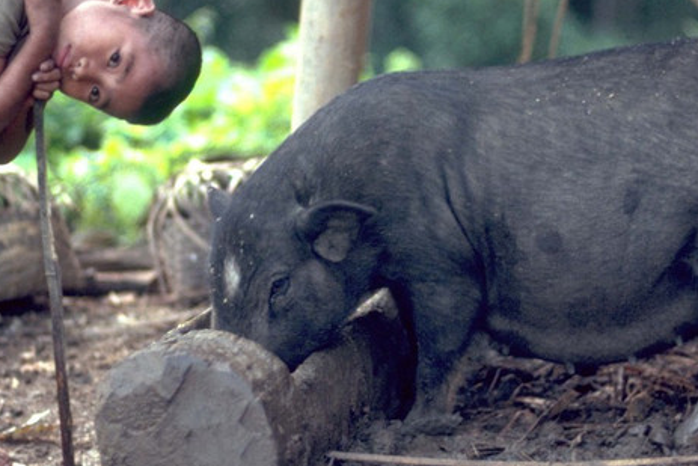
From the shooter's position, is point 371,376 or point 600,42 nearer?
point 371,376

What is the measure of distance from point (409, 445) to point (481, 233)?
23.4 inches

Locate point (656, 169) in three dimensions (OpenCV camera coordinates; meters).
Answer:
(0.81, -0.17, 3.51)

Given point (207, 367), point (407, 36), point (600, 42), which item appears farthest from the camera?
point (407, 36)

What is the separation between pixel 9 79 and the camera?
3.25 meters

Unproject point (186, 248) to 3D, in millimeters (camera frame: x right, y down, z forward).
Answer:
(-716, 66, 5838)

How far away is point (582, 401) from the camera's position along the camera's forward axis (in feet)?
13.3

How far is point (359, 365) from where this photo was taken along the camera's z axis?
3.66 m

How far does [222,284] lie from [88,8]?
2.63 feet

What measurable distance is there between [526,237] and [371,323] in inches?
23.0

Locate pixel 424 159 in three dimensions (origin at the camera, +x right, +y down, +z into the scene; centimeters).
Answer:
(20, -20, 352)

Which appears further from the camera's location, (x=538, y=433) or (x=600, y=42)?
(x=600, y=42)

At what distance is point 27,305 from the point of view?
5.93 meters

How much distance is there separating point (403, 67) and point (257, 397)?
685cm

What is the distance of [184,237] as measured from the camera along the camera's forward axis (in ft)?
19.1

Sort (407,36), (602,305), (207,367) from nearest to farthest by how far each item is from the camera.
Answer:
(207,367), (602,305), (407,36)

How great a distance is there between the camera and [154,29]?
336 centimetres

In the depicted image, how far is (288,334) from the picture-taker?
137 inches

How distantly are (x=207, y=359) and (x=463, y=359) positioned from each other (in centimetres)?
88

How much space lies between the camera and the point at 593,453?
3528mm

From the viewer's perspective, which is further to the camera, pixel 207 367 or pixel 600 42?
pixel 600 42

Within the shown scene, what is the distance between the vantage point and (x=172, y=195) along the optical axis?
5.90 m

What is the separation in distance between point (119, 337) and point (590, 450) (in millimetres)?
2471
